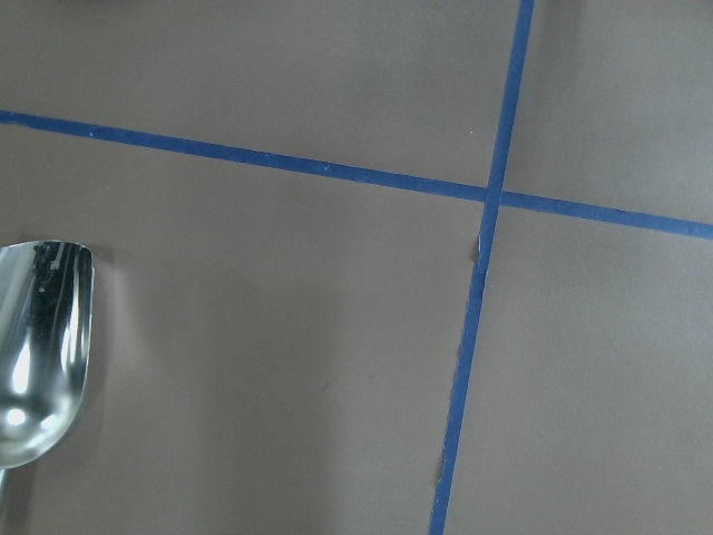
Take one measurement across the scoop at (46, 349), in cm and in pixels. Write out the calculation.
True size ≈ 14.6 cm
Edges: (46, 241), (46, 451)
Size in pixels = 451 − 241 = 210 px
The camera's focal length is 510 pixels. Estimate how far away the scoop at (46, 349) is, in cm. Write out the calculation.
Distance = focal length × true size / size in pixels = 510 × 14.6 / 210 = 35.5 cm
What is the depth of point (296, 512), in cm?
36.3
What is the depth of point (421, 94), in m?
0.362
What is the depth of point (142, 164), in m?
0.367
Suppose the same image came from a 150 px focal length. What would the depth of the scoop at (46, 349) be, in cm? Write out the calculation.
Distance = focal length × true size / size in pixels = 150 × 14.6 / 210 = 10.4 cm
